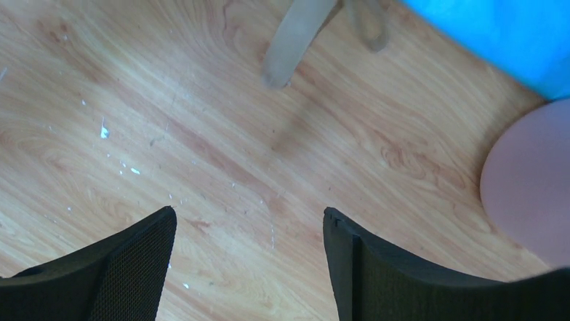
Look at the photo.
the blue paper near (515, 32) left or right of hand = Right
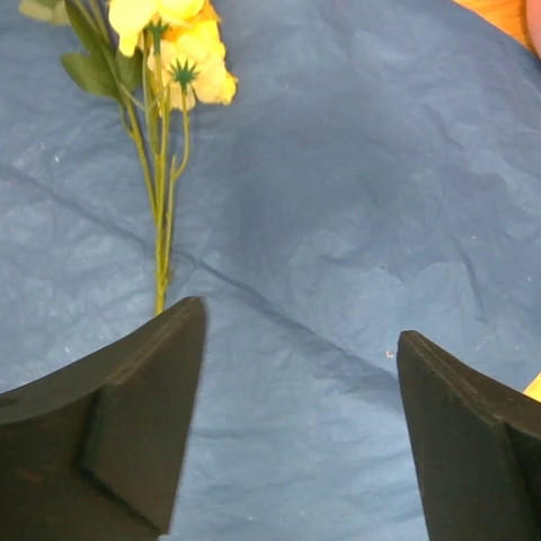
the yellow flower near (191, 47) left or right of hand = Left
